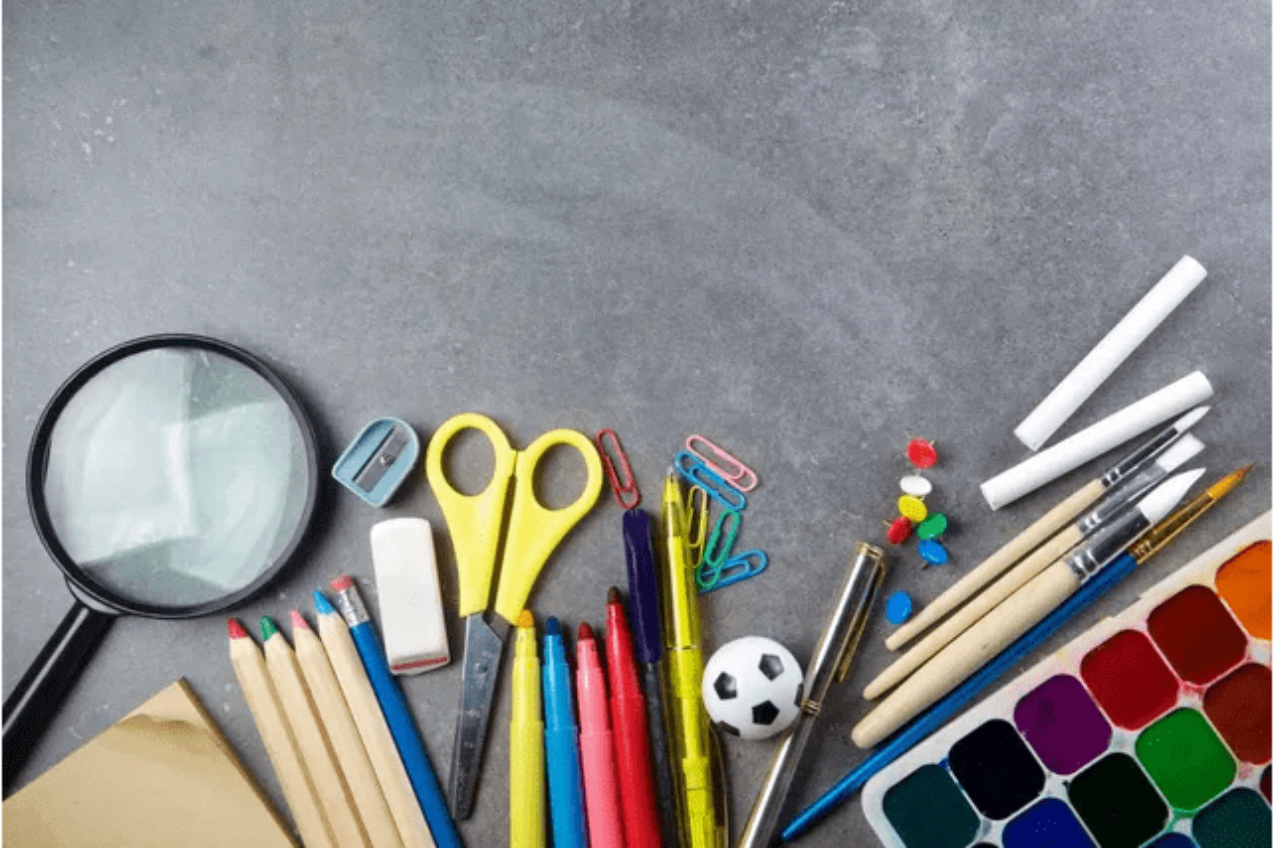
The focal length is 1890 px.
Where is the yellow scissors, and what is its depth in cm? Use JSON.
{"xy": [512, 565], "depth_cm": 64.3}
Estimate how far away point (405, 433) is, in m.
0.651
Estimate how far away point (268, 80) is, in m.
0.670
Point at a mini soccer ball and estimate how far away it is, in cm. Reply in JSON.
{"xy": [753, 688], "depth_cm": 60.8}
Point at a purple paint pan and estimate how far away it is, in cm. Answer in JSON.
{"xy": [1062, 725], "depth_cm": 60.9}
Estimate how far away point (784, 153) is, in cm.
65.2
